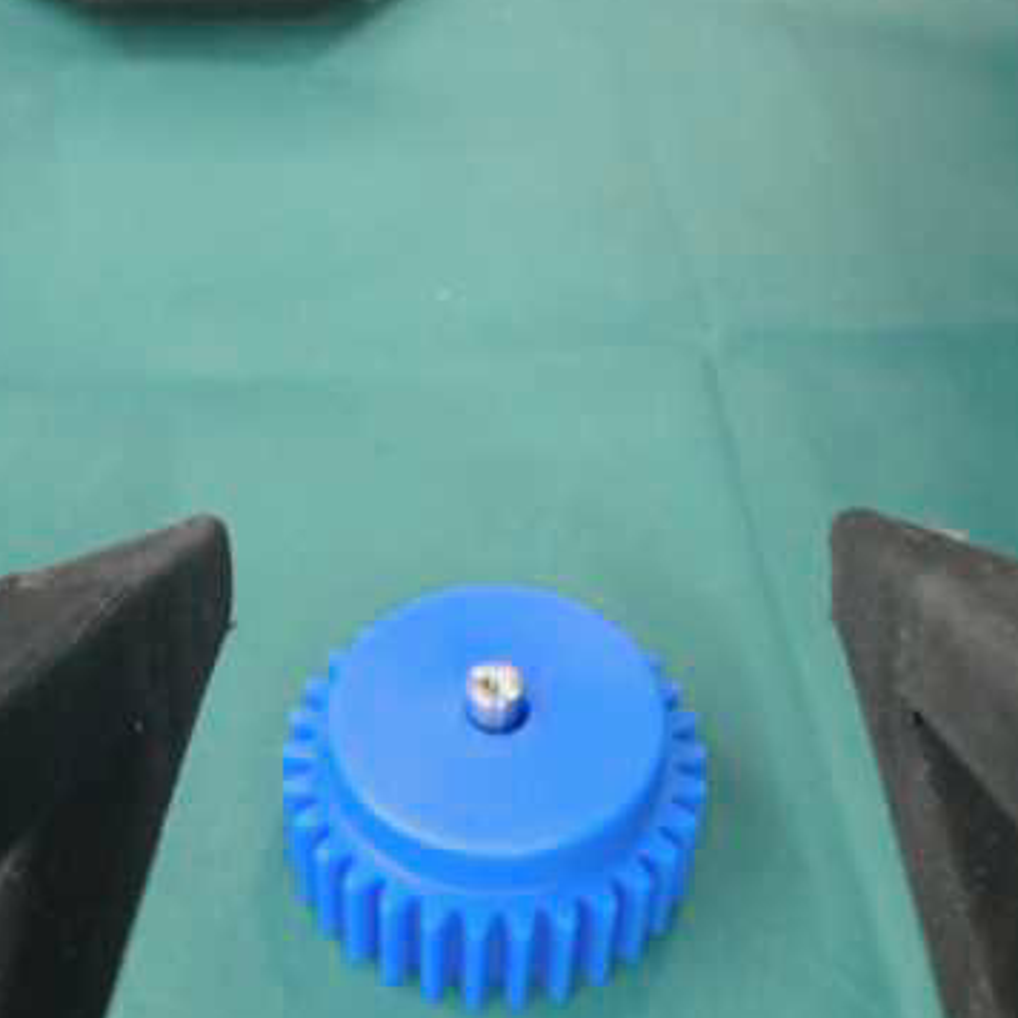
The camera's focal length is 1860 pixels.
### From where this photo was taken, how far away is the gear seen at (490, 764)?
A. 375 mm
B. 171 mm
A

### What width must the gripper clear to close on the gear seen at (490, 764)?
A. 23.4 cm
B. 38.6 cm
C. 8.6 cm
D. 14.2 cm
C

